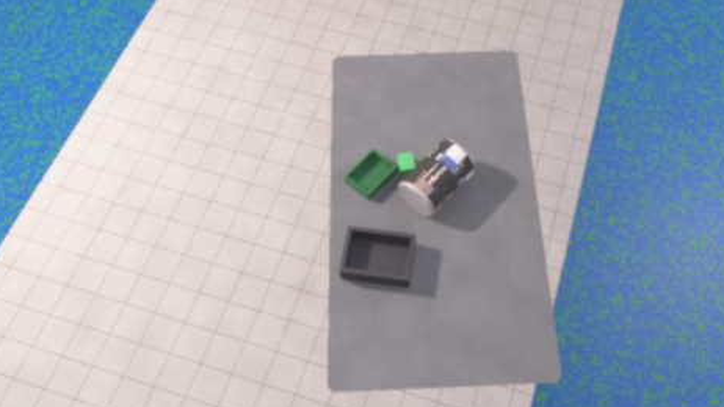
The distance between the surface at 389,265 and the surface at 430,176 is 6.0 inches.
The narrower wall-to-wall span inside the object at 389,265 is 2.5 inches.
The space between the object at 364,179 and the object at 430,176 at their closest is 1.4 inches.
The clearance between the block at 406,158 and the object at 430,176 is 0.3 inches.
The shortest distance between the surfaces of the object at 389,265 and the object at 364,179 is 2.5 inches.
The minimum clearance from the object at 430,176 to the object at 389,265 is 1.7 inches.
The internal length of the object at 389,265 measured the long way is 3.7 inches.
